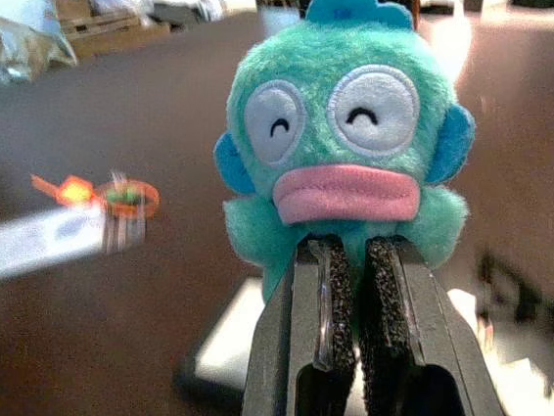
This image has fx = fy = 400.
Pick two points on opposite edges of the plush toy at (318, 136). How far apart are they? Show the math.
Actual size ≈ 7.3 cm
Edges: (215, 157), (464, 108)
Size in the image = √((464 - 215)² + (157 - 108)²) = 254 px
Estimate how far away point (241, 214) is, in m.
0.11
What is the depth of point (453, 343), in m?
0.07
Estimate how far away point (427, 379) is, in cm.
6.6
